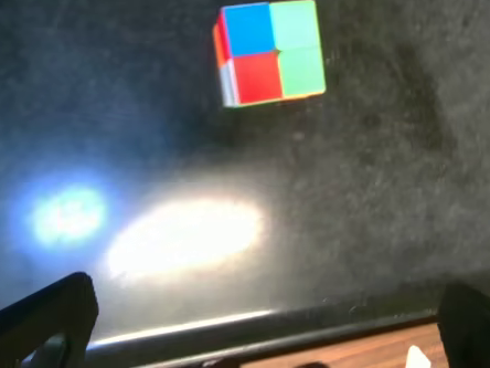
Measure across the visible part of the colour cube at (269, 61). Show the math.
Actual span ~ 4.9 cm
Opposite edges: (262, 3), (274, 101)
Span in the image = sqrt((274 - 262)**2 + (101 - 3)**2) = 99 px
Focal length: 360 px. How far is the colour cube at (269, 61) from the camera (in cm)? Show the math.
Depth = focal length * actual span / span in the image = 360 * 4.9 / 99 = 17.8 cm
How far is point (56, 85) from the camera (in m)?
0.211
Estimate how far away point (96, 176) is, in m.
0.223
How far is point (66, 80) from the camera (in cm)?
21.2
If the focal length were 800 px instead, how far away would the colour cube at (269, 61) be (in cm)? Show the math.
Depth = focal length * actual span / span in the image = 800 * 4.9 / 99 = 39.6 cm
